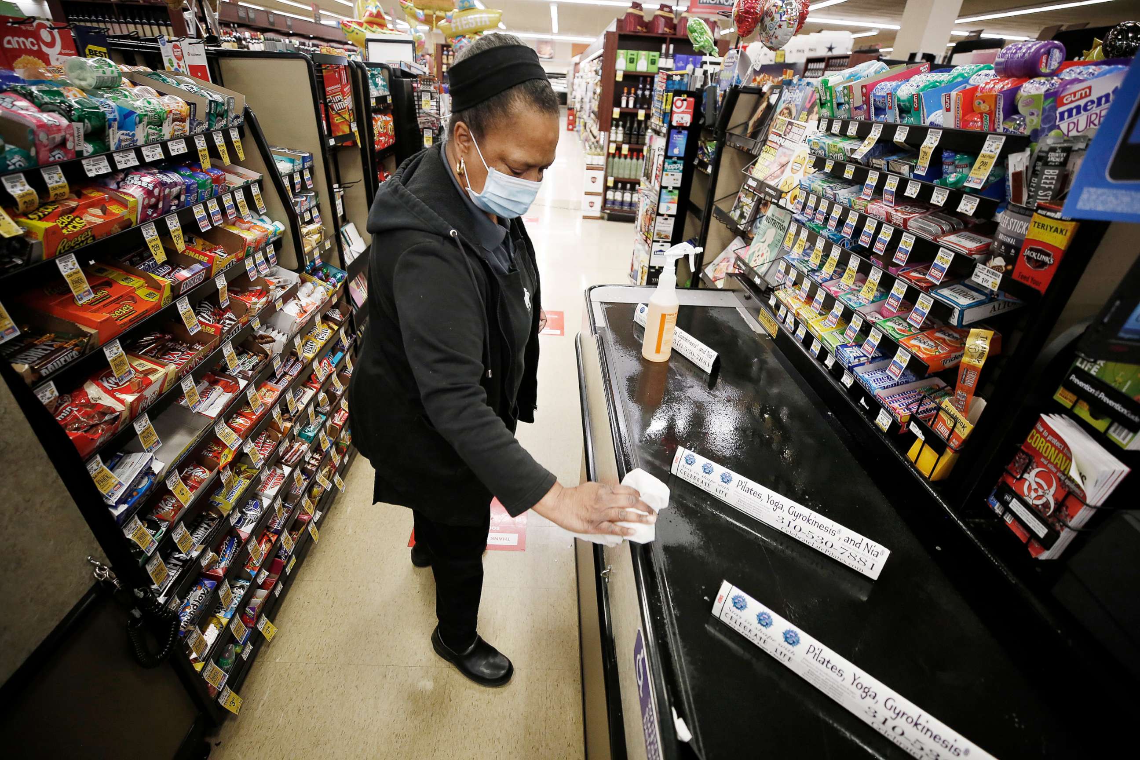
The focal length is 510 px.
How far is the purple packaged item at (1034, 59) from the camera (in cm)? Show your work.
Endpoints: (995, 59), (1065, 59)
True size ≈ 14.6 cm
Size in pixels = 1065 − 995 = 70 px
Depth = focal length × true size / size in pixels = 510 × 14.6 / 70 = 106.4 cm
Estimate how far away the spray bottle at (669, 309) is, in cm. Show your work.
Endpoints: (685, 241), (649, 360)
True size ≈ 40.4 cm
Size in pixels = √((685 − 649)² + (360 − 241)²) = 124 px
Depth = focal length × true size / size in pixels = 510 × 40.4 / 124 = 166.2 cm
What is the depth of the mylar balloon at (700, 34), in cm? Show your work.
Endpoints: (694, 17), (706, 55)
True size ≈ 35.5 cm
Size in pixels = √((706 − 694)² + (55 − 17)²) = 40 px
Depth = focal length × true size / size in pixels = 510 × 35.5 / 40 = 452.6 cm
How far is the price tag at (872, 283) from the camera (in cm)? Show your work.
Endpoints: (879, 268), (863, 302)
True size ≈ 11.7 cm
Size in pixels = √((879 − 863)² + (302 − 268)²) = 38 px
Depth = focal length × true size / size in pixels = 510 × 11.7 / 38 = 157.0 cm
